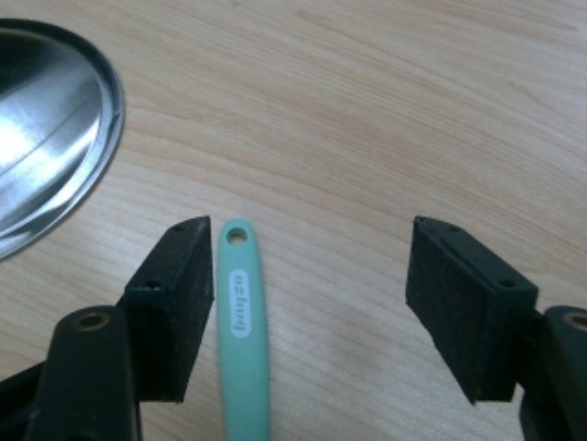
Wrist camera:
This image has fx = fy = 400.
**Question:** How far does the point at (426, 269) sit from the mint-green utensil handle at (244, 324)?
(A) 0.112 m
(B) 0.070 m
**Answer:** B

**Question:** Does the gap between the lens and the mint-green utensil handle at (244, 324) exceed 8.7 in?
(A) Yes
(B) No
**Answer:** B

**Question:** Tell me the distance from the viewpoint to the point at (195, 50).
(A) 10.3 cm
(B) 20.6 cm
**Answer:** B

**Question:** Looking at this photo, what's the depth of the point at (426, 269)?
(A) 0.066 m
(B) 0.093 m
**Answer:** B

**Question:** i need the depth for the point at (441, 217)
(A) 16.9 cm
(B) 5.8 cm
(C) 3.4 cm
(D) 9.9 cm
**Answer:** A

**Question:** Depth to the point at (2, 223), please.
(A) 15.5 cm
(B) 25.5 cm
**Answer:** A

